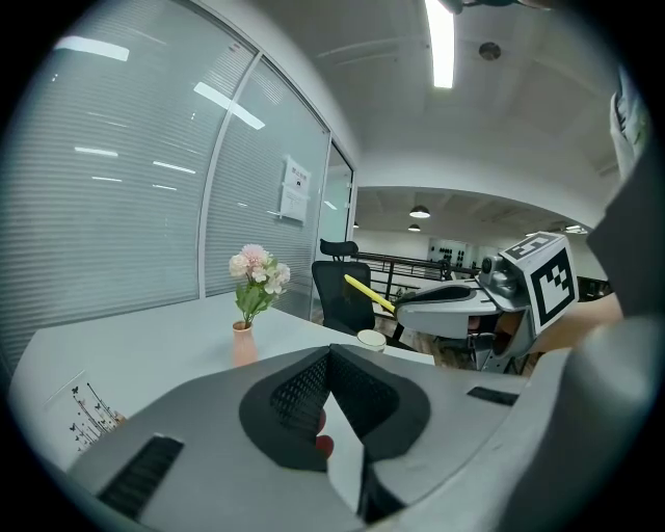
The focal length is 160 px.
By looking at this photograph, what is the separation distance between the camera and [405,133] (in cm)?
208.0

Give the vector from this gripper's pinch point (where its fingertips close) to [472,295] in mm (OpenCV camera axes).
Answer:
(141, -21, 23)

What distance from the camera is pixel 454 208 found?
3.572m

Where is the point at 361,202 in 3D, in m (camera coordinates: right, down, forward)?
(0.845, -1.883, 4.415)

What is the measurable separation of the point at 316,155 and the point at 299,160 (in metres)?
0.293

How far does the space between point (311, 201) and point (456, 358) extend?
2.489 meters

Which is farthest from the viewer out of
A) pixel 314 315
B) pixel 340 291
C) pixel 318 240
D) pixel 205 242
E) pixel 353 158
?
pixel 353 158

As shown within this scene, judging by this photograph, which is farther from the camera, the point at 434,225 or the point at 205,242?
the point at 434,225

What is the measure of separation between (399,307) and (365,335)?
262 mm

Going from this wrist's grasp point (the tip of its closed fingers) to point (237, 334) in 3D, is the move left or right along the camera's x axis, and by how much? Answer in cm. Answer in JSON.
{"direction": "left", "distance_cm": 20.5}

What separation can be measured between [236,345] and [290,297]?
110.4cm

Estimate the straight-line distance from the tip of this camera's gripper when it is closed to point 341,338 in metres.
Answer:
0.460

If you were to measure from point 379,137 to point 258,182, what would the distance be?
2590 mm

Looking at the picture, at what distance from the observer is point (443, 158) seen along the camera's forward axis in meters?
1.870

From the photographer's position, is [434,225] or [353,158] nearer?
[353,158]

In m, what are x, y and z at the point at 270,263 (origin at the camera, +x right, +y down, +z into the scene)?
(-0.127, -0.005, 0.310)

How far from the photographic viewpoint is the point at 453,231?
12.365ft

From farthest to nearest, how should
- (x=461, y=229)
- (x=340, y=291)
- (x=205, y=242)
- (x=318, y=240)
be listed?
1. (x=461, y=229)
2. (x=318, y=240)
3. (x=340, y=291)
4. (x=205, y=242)

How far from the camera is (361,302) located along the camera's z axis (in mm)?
1195

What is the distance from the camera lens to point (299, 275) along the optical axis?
4.798ft

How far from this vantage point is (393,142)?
2.185m

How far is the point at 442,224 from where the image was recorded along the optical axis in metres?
3.896

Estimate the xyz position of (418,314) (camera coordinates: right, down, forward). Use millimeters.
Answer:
(87, 50, 144)

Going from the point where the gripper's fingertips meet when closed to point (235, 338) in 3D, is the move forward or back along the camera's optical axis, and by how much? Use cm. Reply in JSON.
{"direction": "forward", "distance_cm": 17.6}

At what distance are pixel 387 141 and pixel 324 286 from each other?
274.8 cm

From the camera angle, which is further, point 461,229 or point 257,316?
point 461,229

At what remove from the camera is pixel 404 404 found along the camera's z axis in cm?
4.3
